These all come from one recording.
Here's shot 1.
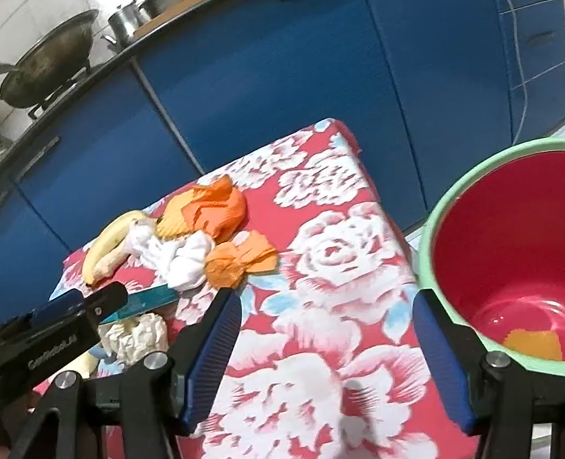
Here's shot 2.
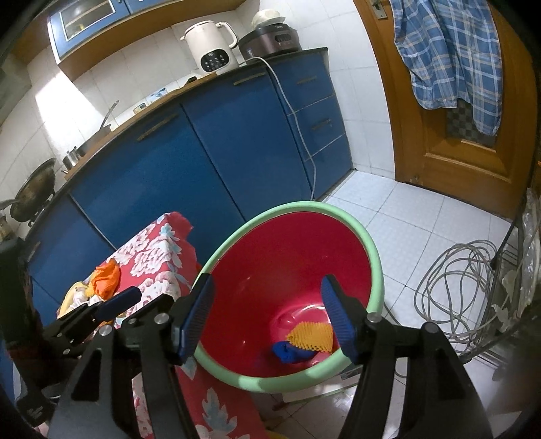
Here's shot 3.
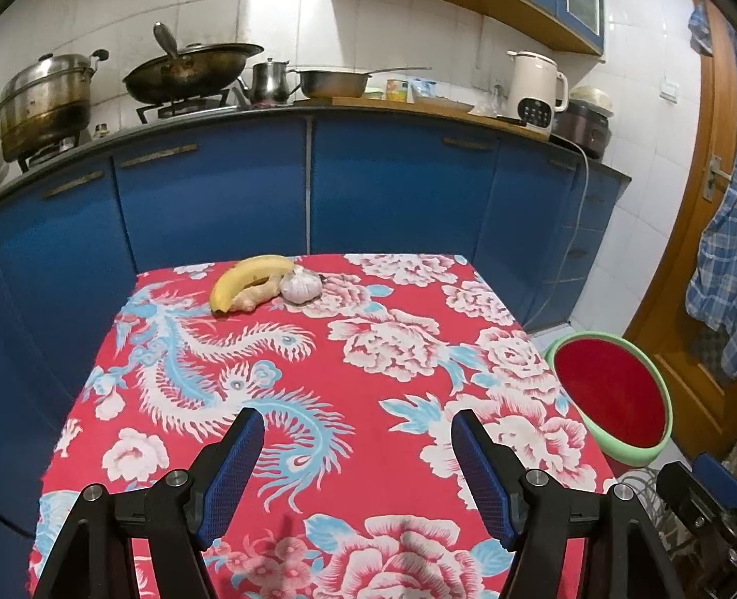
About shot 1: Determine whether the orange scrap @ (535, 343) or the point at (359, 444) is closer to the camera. The point at (359, 444) is nearer.
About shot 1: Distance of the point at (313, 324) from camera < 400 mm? Yep.
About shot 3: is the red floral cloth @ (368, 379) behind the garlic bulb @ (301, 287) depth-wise Nope.
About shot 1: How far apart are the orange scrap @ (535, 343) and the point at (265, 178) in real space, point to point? My estimate is 415 mm.
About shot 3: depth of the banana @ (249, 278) About 421 mm.
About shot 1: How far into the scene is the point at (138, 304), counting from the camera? That's 268 mm.
